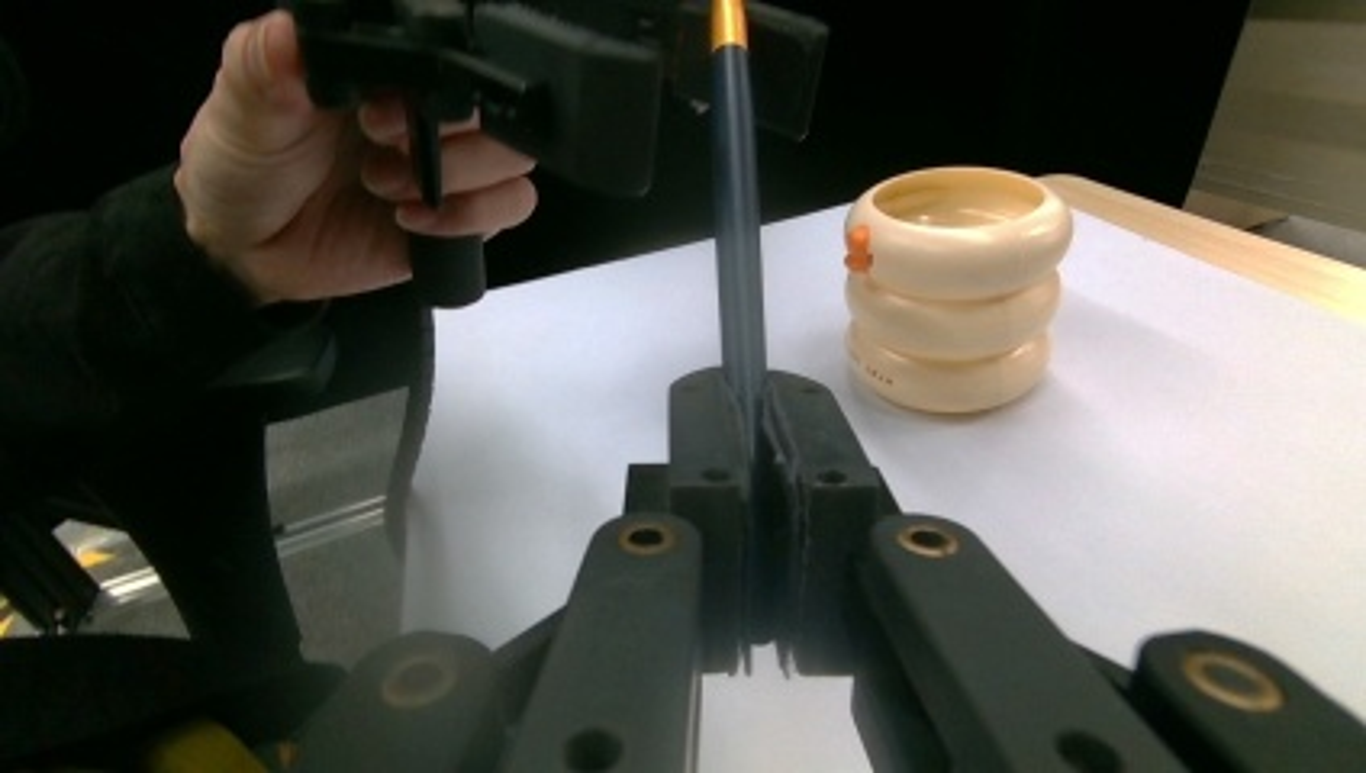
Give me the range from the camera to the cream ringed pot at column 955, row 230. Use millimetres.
300 mm
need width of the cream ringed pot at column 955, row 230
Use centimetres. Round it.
10 cm
